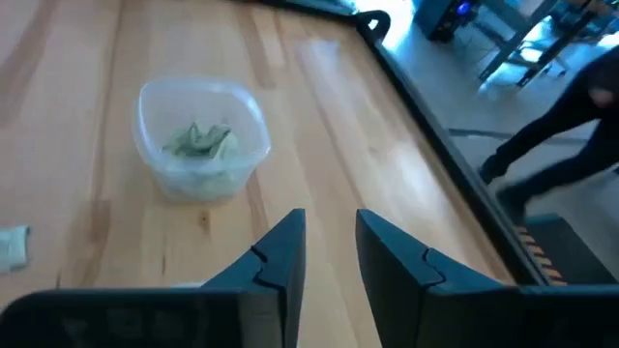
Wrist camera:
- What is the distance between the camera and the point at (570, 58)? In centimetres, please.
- about 349.8 cm
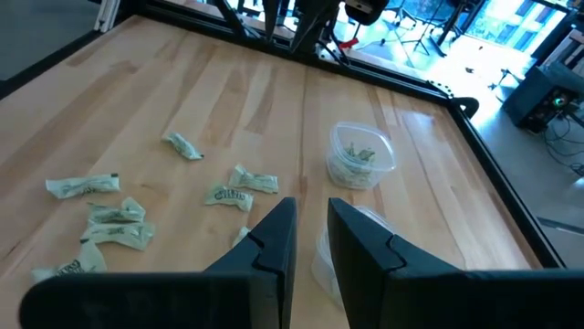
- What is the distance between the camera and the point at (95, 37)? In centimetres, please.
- about 50.4 cm
